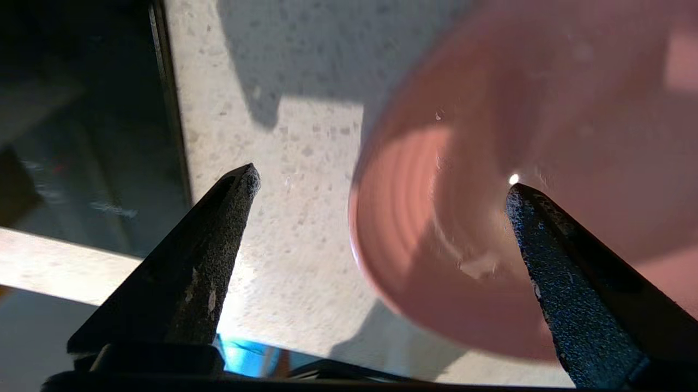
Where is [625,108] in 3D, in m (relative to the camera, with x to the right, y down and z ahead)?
(0.095, -0.032, 0.122)

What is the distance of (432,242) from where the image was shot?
16.4cm

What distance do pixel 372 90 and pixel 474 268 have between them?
3.92 inches

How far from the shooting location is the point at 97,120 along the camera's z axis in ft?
0.493

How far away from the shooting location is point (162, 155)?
16.1 centimetres

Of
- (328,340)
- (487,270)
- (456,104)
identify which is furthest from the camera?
(328,340)

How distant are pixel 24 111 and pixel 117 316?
0.141 metres

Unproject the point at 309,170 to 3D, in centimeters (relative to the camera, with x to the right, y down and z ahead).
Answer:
(-1.9, -1.4, 16.1)

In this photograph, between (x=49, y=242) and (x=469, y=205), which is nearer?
(x=469, y=205)

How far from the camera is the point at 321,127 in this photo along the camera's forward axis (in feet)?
0.473

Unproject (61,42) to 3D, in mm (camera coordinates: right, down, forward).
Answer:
(-105, -57, 127)

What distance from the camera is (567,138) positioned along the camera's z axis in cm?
13.1

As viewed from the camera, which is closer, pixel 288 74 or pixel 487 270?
pixel 288 74

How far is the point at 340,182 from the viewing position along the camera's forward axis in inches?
6.44

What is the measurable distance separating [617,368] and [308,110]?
0.395ft

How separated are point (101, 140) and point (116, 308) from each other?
0.394 feet

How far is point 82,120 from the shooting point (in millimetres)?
151

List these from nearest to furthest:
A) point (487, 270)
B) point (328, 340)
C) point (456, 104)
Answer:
point (456, 104), point (487, 270), point (328, 340)

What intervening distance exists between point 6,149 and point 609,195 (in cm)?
27.3

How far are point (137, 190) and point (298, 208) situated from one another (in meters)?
0.082

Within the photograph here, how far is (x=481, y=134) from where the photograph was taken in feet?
0.439

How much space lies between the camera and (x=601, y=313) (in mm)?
74

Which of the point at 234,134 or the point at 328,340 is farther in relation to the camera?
the point at 328,340
